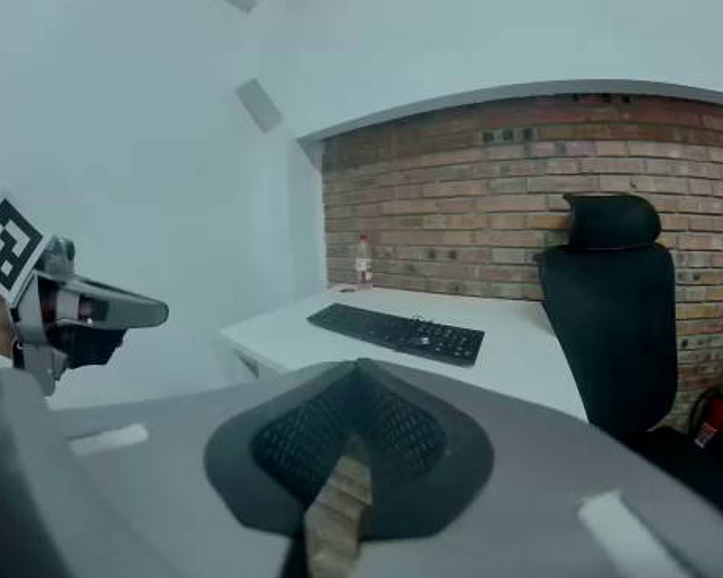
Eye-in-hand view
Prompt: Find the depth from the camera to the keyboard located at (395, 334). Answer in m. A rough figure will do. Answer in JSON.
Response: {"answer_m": 0.54}

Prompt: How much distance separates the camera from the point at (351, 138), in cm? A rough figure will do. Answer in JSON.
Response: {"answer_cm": 90}

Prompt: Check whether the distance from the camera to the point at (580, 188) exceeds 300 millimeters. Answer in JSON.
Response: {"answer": true}

